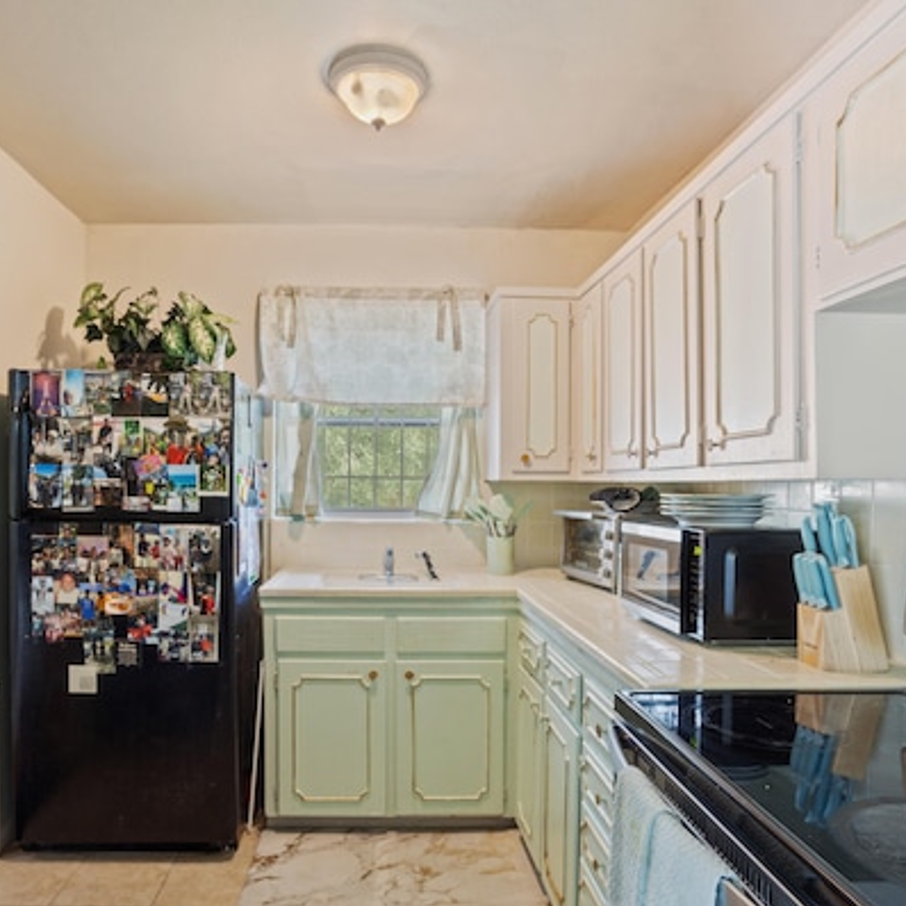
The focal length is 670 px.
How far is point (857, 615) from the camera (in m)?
1.418
